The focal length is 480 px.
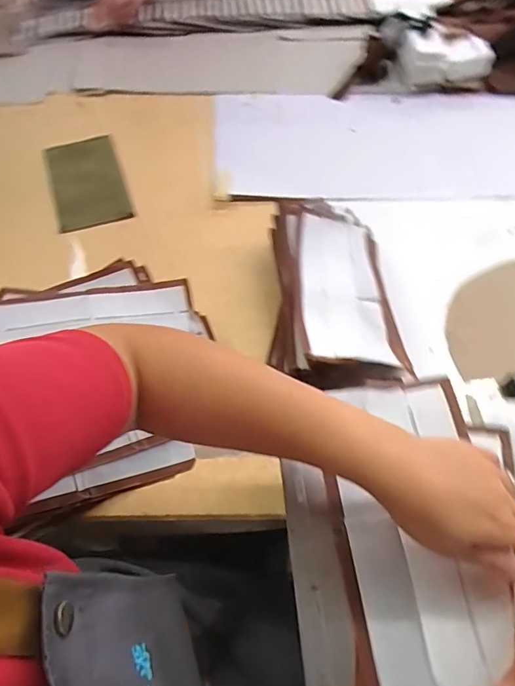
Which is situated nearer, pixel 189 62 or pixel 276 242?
pixel 276 242

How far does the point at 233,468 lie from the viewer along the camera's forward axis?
0.512 metres

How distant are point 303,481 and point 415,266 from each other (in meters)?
0.386

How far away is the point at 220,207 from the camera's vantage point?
2.315 feet

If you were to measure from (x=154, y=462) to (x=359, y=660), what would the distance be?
10.55 inches

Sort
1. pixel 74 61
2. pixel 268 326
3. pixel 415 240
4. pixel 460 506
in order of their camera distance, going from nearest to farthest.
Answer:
pixel 460 506, pixel 268 326, pixel 415 240, pixel 74 61

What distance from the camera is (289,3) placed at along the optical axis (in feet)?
3.023

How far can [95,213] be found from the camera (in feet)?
2.252

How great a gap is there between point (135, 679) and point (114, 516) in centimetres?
25.3

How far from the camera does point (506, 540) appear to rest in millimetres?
308

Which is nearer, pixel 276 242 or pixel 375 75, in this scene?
pixel 276 242

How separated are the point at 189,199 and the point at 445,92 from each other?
519mm

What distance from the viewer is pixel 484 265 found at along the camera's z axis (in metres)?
0.661

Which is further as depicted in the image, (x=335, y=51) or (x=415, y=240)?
(x=335, y=51)

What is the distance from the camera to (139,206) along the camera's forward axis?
698 mm

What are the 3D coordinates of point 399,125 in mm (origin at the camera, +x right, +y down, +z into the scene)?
(258, -396, 875)

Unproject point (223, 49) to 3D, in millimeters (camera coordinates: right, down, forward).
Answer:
(-69, -592, 957)

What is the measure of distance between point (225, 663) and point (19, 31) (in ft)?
3.633

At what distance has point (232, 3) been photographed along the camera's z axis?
915 millimetres

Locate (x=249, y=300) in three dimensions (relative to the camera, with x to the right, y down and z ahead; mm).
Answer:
(-10, -56, 630)

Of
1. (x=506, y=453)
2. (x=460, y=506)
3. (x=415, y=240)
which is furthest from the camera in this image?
(x=415, y=240)

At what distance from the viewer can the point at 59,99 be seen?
815 mm

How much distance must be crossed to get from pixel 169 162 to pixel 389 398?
0.538 m
